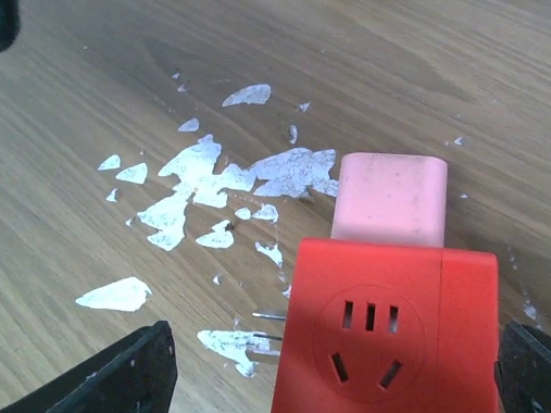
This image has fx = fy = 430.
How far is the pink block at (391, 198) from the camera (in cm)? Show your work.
True size ≈ 4.0 cm
Edges: (337, 195), (446, 202)
Size in the image = √((446 − 337)² + (202 − 195)²) = 109 px
Distance = focal length × true size / size in the image = 430 × 4.0 / 109 = 15.8 cm
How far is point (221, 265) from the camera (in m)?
0.195
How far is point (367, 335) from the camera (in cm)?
11.7
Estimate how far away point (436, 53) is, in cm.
22.3
